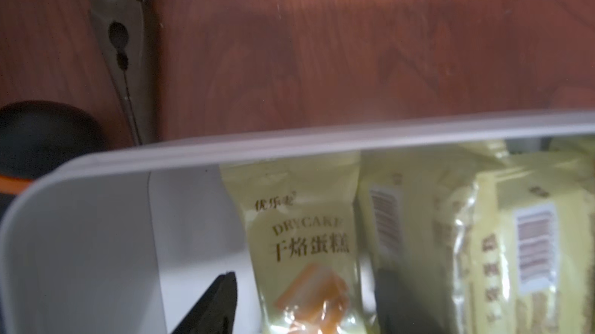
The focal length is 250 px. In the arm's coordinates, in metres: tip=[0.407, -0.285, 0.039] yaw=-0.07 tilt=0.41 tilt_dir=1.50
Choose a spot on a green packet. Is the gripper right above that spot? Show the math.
Green packet: at (480, 222)
Spot straight below the gripper: (309, 275)
Error right in the picture ≈ 0.050 m
Error up in the picture ≈ 0.028 m
Picture right, in the arm's axes = (cos(yaw), sin(yaw)) = (cos(-0.07), sin(-0.07)) = (0.998, -0.070)
Picture up, in the arm's axes = (-sin(yaw), cos(yaw)) = (0.070, 0.998)
Move = error right · picture right + error up · picture up = 0.050 · (0.998, -0.070) + 0.028 · (0.070, 0.998) = (0.052, 0.024) m
Goal = tip + move = (0.407, -0.285) + (0.052, 0.024) = (0.459, -0.261) m
Length of the move = √(0.052² + 0.024²) = 0.057 m
Lined up (within 0.02 m)? 0.057 ≥ 0.02, so no
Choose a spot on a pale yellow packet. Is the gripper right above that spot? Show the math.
Pale yellow packet: at (292, 196)
Spot straight below the gripper: (309, 275)
Error right in the picture ≈ -0.007 m
Error up in the picture ≈ 0.029 m
Picture right, in the arm's axes = (cos(yaw), sin(yaw)) = (cos(-0.07), sin(-0.07)) = (0.998, -0.070)
Picture up, in the arm's axes = (-sin(yaw), cos(yaw)) = (0.070, 0.998)
Move = error right · picture right + error up · picture up = -0.007 · (0.998, -0.070) + 0.029 · (0.070, 0.998) = (-0.005, 0.029) m
Goal = tip + move = (0.407, -0.285) + (-0.005, 0.029) = (0.402, -0.256) m
Length of the move = √((-0.005)² + 0.029²) = 0.029 m
Lined up (within 0.02 m)? 0.029 ≥ 0.02, so no
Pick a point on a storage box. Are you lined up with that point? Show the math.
Storage box: at (122, 233)
Spot straight below the gripper: (309, 275)
Error right in the picture ≈ -0.071 m
Error up in the picture ≈ 0.016 m
Picture right, in the arm's axes = (cos(yaw), sin(yaw)) = (cos(-0.07), sin(-0.07)) = (0.998, -0.070)
Picture up, in the arm's axes = (-sin(yaw), cos(yaw)) = (0.070, 0.998)
Move = error right · picture right + error up · picture up = -0.071 · (0.998, -0.070) + 0.016 · (0.070, 0.998) = (-0.070, 0.021) m
Goal = tip + move = (0.407, -0.285) + (-0.070, 0.021) = (0.337, -0.264) m
Length of the move = √((-0.070)² + 0.021²) = 0.073 m
Lined up (within 0.02 m)? 0.073 ≥ 0.02, so no
